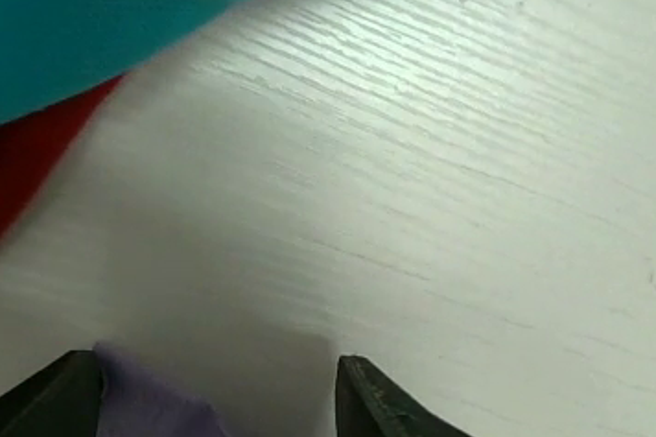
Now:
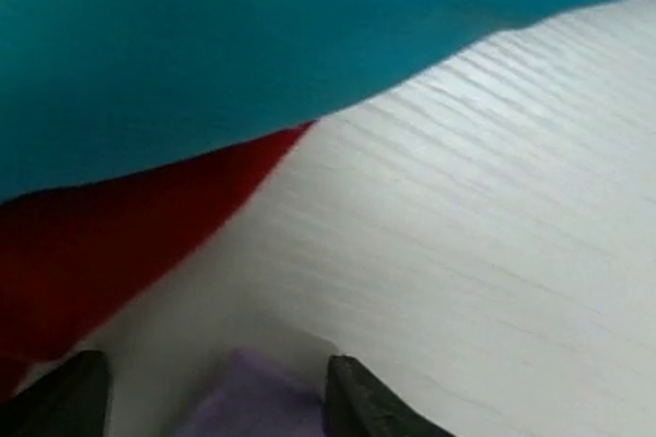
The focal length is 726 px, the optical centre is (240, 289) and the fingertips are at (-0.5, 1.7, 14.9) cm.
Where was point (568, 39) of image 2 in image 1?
[348, 13]
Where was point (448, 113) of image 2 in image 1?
[245, 93]
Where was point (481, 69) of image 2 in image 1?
[268, 48]
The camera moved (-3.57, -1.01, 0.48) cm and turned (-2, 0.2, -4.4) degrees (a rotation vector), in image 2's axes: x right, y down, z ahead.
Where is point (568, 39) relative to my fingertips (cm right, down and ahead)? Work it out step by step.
Match in image 1: (348, 13)
Lens distortion: small
Corrected for the turn = (348, 13) rotated by (2, -0.2, 4.4) degrees = (369, -7)
Disparity in x = 369 - 568 = -199 px
Pixels from centre = 369 - 240 = 129 px
Depth = (focal length * move right - pixels from centre * move ahead) / disparity = (726 * (-3.57) - 129 * 0.48) / (-199) = (-2591.82 - 61.92) / (-199) = -2653.74 / (-199) = 13.3 cm
Right of the camera = (x - centre x) * depth / focal length = (568 - 240) * 13.3 / 726 = 6.0 cm
Down from the camera = (y - centre y) * depth / focal length = (39 - 289) * 13.3 / 726 = -4.6 cm
Offset = (right, down, depth) - fingertips = (6.0, -4.6, 13.3) - (-0.5, 1.7, 14.9) = (6.5, -6.3, -1.6) cm
Between the fingers? no
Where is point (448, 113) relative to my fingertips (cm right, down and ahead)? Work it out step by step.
Match in image 1: (245, 93)
Lens distortion: small
Corrected for the turn = (245, 93) rotated by (2, -0.2, 4.4) degrees = (259, 66)
Disparity in x = 259 - 448 = -189 px
Pixels from centre = 259 - 240 = 19 px
Depth = (focal length * move right - pixels from centre * move ahead) / disparity = (726 * (-3.57) - 19 * 0.48) / (-189) = (-2591.82 - 9.12) / (-189) = -2600.94 / (-189) = 13.8 cm
Right of the camera = (x - centre x) * depth / focal length = (448 - 240) * 13.8 / 726 = 4.0 cm
Down from the camera = (y - centre y) * depth / focal length = (113 - 289) * 13.8 / 726 = -3.3 cm
Offset = (right, down, depth) - fingertips = (4.0, -3.3, 13.8) - (-0.5, 1.7, 14.9) = (4.5, -5.0, -1.1) cm
Between the fingers? no
